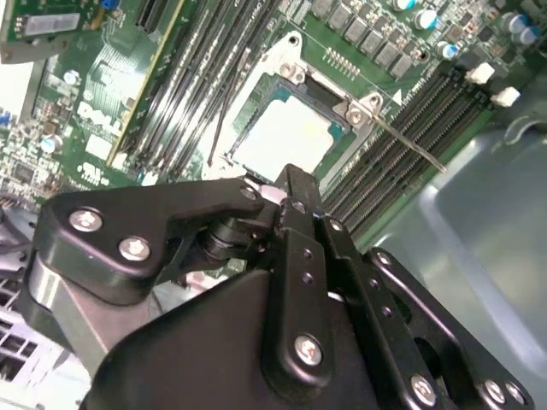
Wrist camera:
<question>From where this photo was taken, how far away is the spot at pixel (172, 324), in cm? Round it. Answer in a sentence.</question>
<answer>The spot at pixel (172, 324) sits about 6 cm away.</answer>
<question>Depth estimate for the spot at pixel (120, 114), please. [cm] Round it. Answer in a sentence.</question>
<answer>The camera is 20 cm from the spot at pixel (120, 114).</answer>
<question>Are the camera and the spot at pixel (169, 203) more than 7 cm apart? Return a boolean.</question>
<answer>True</answer>
<question>I'd like to know the distance between the spot at pixel (140, 25) and the spot at pixel (287, 15). [cm] Round it. Tell me briefly.</question>
<answer>roughly 7 cm</answer>
